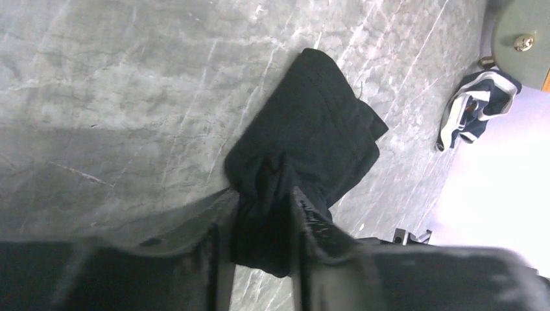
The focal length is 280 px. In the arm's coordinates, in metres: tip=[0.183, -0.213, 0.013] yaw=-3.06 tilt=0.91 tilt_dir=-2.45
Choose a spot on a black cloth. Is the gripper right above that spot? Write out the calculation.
Black cloth: at (306, 147)
Spot straight below the gripper: (262, 190)
Error right in the image ≈ 0.039 m
Error up in the image ≈ 0.012 m
Image right, in the arm's axes = (cos(yaw), sin(yaw)) = (cos(-3.06), sin(-3.06)) = (-0.997, -0.082)
Image up, in the arm's axes = (-sin(yaw), cos(yaw)) = (0.082, -0.997)
Move = error right × image right + error up × image up = 0.039 × (-0.997, -0.082) + 0.012 × (0.082, -0.997) = (-0.038, -0.015) m
New position = tip + move = (0.183, -0.213) + (-0.038, -0.015) = (0.145, -0.228) m
Distance to move = √((-0.038)² + (-0.015)²) = 0.041 m
Lined up (within 0.02 m)? 0.041 ≥ 0.02, so no
